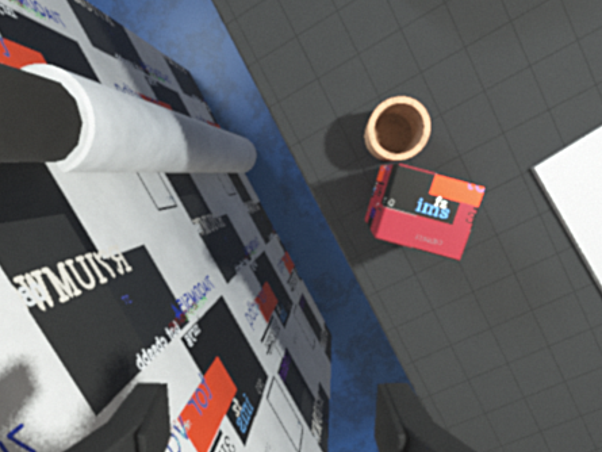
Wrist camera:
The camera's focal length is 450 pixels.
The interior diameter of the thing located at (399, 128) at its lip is 1.4 inches.
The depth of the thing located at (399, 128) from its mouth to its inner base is 2.1 inches.
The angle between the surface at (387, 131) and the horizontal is 0°.
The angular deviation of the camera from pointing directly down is 8°.
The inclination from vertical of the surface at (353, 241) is 90°.
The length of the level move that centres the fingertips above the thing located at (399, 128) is 4.5 inches.
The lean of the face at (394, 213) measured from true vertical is 90°.
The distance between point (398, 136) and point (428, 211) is 4.8 inches.
